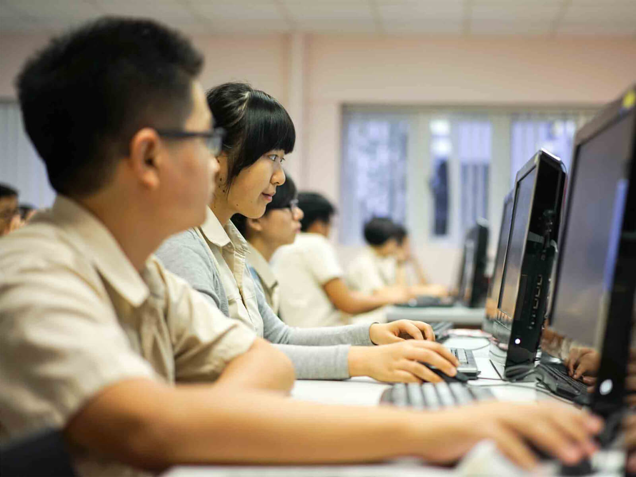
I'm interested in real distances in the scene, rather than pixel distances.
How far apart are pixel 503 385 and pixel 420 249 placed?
172 inches

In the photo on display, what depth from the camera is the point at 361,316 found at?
416 centimetres

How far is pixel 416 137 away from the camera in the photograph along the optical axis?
5508 mm

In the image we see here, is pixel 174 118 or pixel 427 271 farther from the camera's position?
pixel 427 271

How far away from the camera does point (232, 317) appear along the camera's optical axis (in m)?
1.36

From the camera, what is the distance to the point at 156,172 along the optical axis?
0.81 m

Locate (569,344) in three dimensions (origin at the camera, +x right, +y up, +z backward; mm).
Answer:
(436, -183, -1084)

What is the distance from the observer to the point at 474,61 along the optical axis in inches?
214

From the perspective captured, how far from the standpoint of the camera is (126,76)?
79cm

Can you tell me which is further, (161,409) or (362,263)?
(362,263)

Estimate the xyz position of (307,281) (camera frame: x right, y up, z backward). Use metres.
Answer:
(-0.05, -0.22, -3.16)

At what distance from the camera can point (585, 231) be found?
95cm

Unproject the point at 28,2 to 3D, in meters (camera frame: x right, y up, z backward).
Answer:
(-2.27, 1.85, -4.90)

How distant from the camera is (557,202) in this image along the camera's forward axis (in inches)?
48.1

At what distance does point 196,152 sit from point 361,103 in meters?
4.84

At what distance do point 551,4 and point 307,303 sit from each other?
3061 mm

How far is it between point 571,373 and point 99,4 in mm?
4714

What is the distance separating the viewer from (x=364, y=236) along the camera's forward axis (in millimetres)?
5062

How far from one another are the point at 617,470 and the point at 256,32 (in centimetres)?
532

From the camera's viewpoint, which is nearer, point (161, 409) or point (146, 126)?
point (161, 409)

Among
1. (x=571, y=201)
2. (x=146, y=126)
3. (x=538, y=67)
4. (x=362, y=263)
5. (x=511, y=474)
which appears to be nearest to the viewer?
(x=511, y=474)

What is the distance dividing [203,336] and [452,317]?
235cm

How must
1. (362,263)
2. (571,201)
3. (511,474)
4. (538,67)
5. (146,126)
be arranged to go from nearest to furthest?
(511,474)
(146,126)
(571,201)
(362,263)
(538,67)
